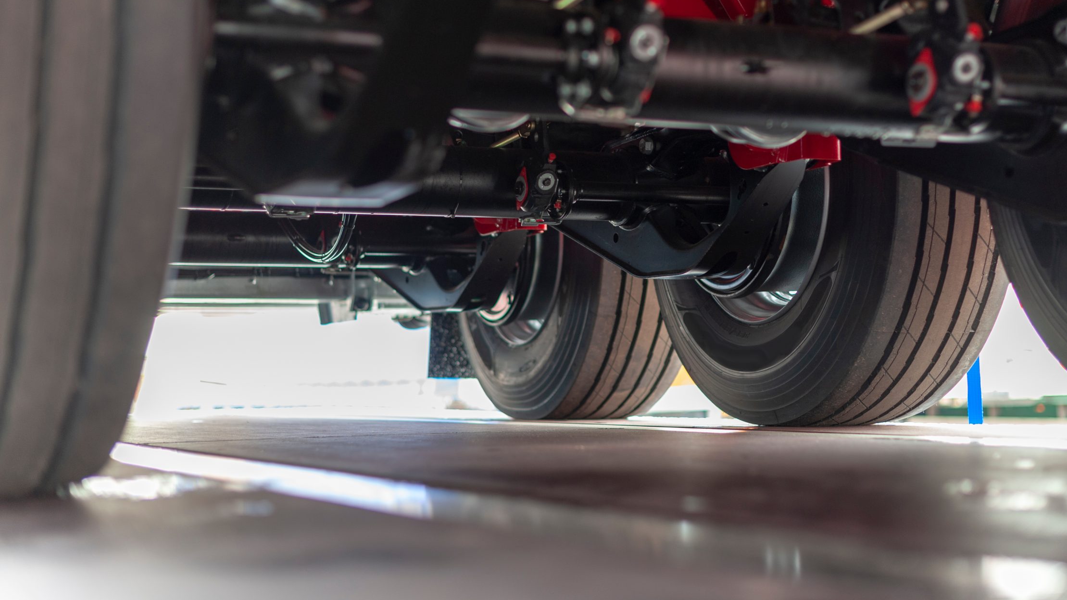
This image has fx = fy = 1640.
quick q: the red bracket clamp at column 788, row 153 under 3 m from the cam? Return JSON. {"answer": false}
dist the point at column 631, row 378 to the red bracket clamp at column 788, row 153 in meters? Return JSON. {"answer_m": 2.17}
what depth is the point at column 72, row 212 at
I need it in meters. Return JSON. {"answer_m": 3.02}
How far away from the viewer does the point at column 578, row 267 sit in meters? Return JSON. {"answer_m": 6.40}
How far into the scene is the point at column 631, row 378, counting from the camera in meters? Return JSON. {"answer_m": 6.48}
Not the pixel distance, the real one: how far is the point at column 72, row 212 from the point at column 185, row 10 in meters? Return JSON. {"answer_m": 0.43}
